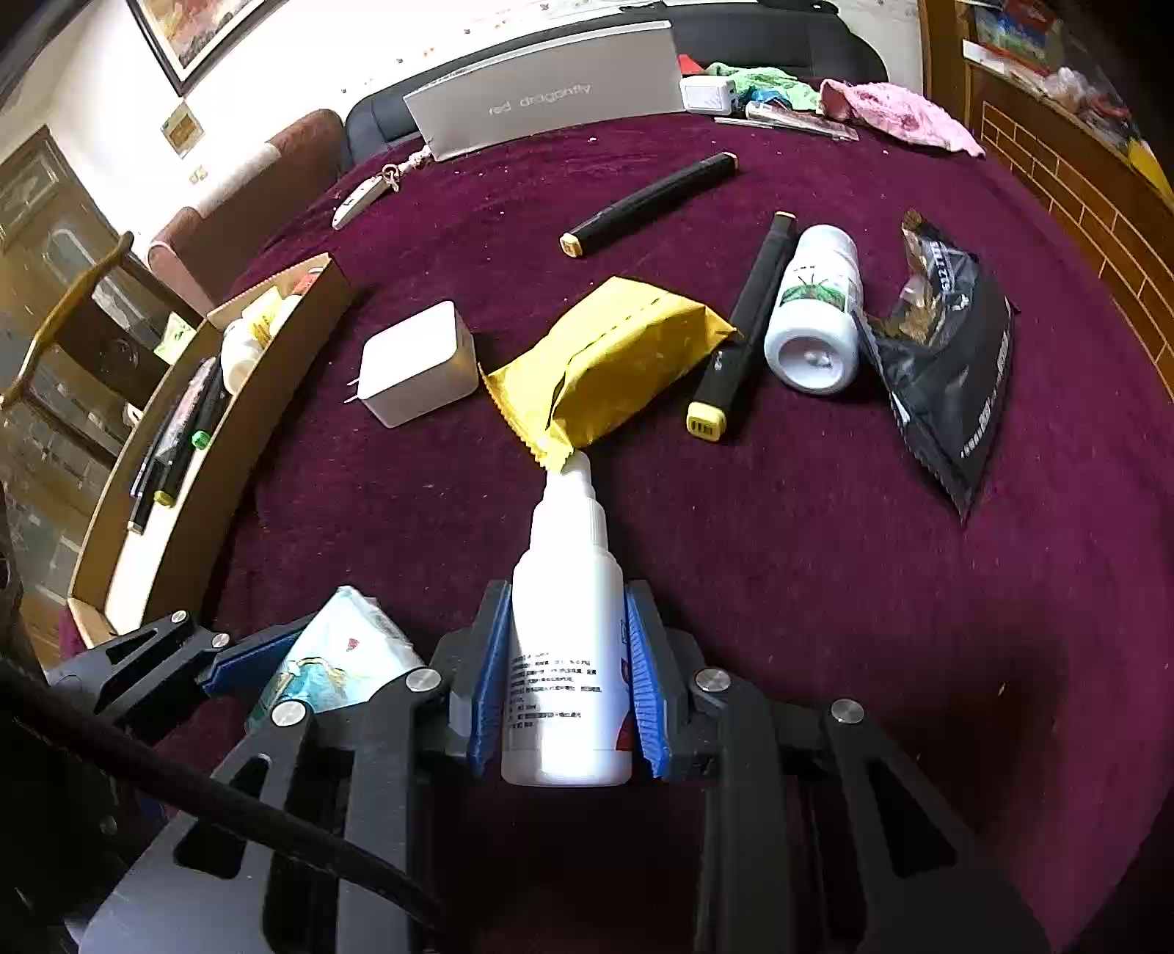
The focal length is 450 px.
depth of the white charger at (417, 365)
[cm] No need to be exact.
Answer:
Roughly 18cm.
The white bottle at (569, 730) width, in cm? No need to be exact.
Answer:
About 3cm, judging by the image.
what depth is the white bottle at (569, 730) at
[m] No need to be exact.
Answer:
Roughly 0.09m from the viewpoint.
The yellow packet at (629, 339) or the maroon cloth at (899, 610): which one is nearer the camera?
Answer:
The maroon cloth is in front.
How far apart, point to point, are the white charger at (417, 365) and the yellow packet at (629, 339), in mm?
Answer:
Best guess: 91mm.
